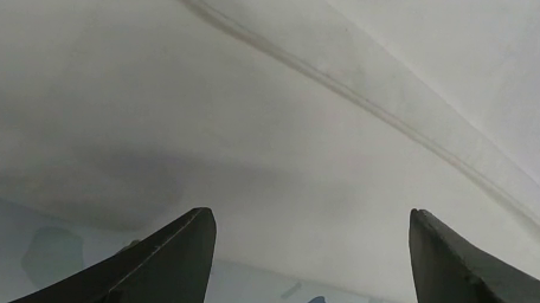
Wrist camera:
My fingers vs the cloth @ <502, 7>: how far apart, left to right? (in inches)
Should be 3.6 inches right.

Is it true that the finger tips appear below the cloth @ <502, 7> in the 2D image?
Yes.

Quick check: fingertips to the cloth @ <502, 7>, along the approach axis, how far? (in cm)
About 12.0 centimetres, forward only.

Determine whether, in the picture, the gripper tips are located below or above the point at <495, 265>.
In the picture, the gripper tips are above the point at <495, 265>.

